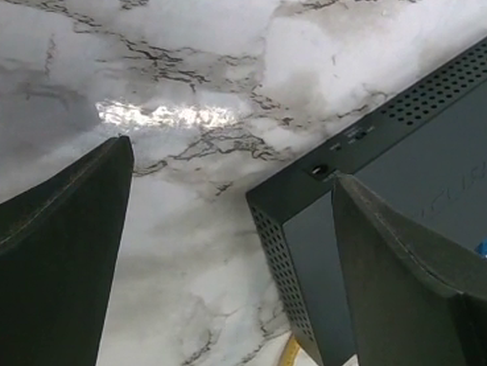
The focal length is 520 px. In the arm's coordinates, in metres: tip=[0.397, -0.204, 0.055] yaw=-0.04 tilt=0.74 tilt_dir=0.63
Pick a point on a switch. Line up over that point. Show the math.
Switch: at (419, 179)
Where the gripper would land: (170, 137)
Error right in the image ≈ 0.102 m
Error up in the image ≈ -0.039 m
Image right, in the arm's axes = (cos(yaw), sin(yaw)) = (cos(-0.04), sin(-0.04)) = (0.999, -0.040)
Image up, in the arm's axes = (-sin(yaw), cos(yaw)) = (0.040, 0.999)
Move = error right × image right + error up × image up = 0.102 × (0.999, -0.040) + (-0.039) × (0.040, 0.999) = (0.100, -0.043) m
Goal = tip + move = (0.397, -0.204) + (0.100, -0.043) = (0.497, -0.247) m
Distance to move = √(0.100² + (-0.043)²) = 0.109 m
Lined up already (within 0.02 m)? 0.109 ≥ 0.02, so no
